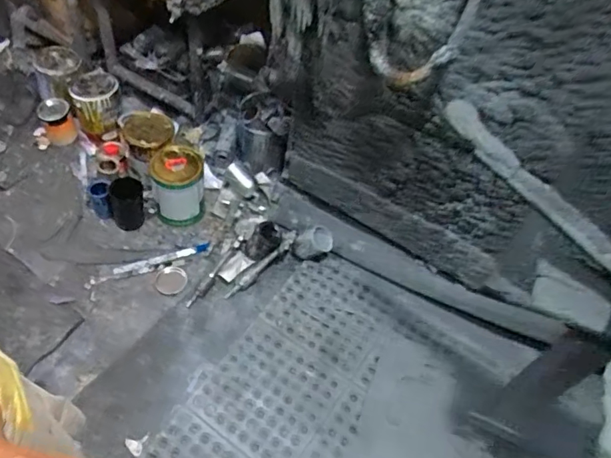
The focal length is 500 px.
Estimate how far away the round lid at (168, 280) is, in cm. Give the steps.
Opposite edges: (154, 280), (187, 280)
Real size ≈ 9.9 cm
Apparent size = 187 − 154 = 33 px
Depth = focal length × real size ÷ apparent size = 500 × 9.9 ÷ 33 = 150.0 cm
